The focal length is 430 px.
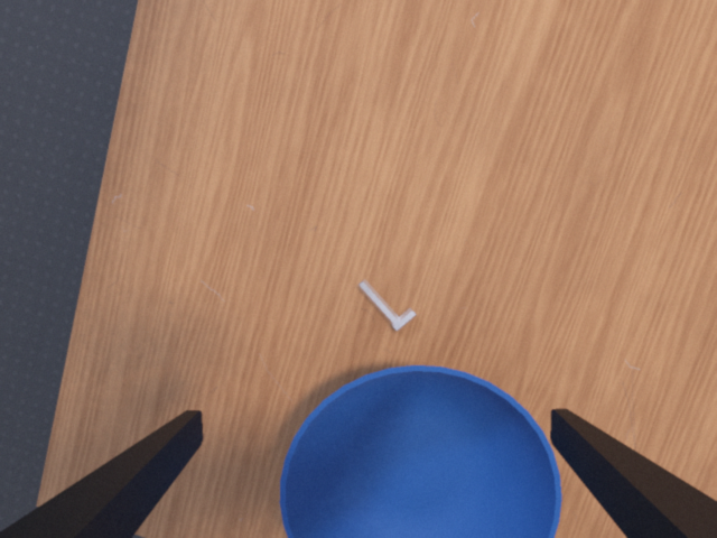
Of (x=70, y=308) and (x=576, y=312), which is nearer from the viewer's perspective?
(x=576, y=312)

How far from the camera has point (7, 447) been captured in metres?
1.001

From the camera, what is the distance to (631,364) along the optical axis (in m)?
0.251

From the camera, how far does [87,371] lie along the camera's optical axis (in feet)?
0.863

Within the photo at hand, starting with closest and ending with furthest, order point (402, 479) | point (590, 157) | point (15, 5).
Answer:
point (590, 157), point (402, 479), point (15, 5)

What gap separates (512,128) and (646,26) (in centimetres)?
8.6

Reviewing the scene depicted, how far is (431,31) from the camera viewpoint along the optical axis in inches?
9.17

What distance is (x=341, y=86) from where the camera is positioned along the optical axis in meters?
0.238

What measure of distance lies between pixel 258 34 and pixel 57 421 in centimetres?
26.3

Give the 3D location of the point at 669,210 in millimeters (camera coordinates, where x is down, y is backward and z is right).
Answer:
(-33, -240, 174)

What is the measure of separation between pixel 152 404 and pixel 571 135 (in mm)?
292

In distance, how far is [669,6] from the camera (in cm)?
22.7

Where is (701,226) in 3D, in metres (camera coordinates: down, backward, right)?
(-0.024, -0.240, 0.193)

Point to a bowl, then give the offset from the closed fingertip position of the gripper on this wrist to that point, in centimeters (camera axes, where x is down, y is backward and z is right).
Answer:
[420, 462], offset (6.9, -12.7, 3.3)

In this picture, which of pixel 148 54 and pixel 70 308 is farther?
pixel 70 308

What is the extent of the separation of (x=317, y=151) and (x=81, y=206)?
0.897 m

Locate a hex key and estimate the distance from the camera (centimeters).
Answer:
[385,307], 24.7 centimeters

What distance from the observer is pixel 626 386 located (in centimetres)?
25.3

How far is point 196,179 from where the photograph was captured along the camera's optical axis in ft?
0.810
